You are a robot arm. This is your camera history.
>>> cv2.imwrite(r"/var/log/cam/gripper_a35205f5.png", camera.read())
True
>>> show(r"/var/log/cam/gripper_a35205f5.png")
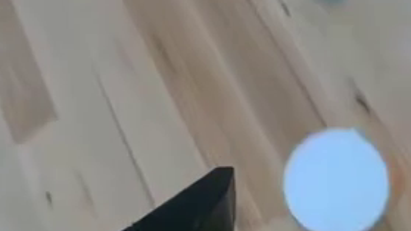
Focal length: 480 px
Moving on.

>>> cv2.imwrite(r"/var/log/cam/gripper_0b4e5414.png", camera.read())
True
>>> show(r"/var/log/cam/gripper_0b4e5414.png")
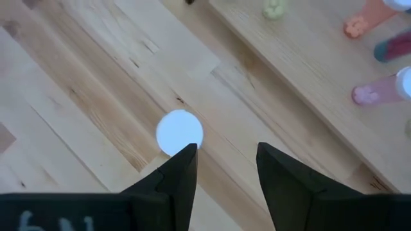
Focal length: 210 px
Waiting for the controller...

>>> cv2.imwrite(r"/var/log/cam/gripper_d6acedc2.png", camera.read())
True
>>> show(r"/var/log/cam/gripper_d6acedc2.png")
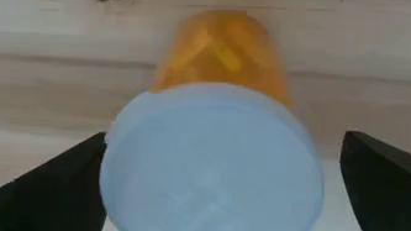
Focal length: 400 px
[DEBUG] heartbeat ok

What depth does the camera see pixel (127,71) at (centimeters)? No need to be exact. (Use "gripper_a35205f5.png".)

About 34 cm.

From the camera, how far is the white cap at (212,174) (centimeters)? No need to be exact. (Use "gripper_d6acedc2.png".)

About 8 cm.

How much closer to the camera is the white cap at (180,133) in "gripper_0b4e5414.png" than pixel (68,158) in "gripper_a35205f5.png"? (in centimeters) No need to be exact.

16 cm.

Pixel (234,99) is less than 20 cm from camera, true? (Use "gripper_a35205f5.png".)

No.

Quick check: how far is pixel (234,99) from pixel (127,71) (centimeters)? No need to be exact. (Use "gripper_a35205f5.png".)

About 9 cm.

